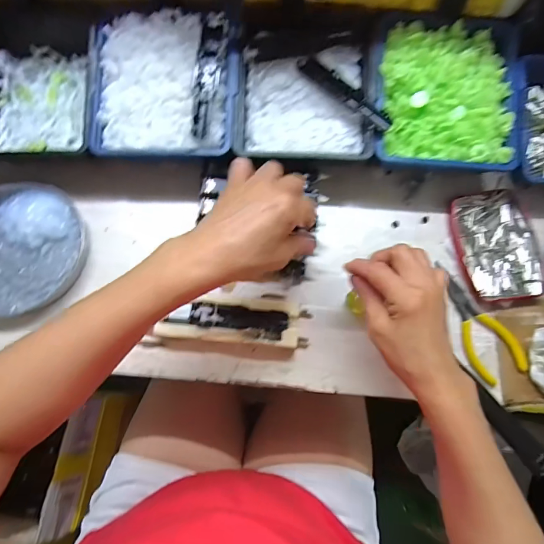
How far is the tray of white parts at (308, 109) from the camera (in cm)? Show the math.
Edge pixels: (236, 124), (373, 125)
True size across the line of sight: about 14.7 cm
Size in pixels = sqrt((373 - 236)^2 + (125 - 124)^2) = 137 px
Focal length: about 370 px
Depth = focal length * true size / size in pixels = 370 * 14.7 / 137 = 39.7 cm
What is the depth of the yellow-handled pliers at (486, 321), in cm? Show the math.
Edge pixels: (447, 285), (527, 373)
True size across the line of sight: about 12.0 cm
Size in pixels = sqrt((527 - 447)^2 + (373 - 285)^2) = 119 px
Depth = focal length * true size / size in pixels = 370 * 12.0 / 119 = 37.3 cm
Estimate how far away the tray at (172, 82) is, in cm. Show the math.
Edge pixels: (90, 85), (237, 85)
True size across the line of sight: about 15.3 cm
Size in pixels = 237 - 90 = 147 px
Depth = focal length * true size / size in pixels = 370 * 15.3 / 147 = 38.5 cm
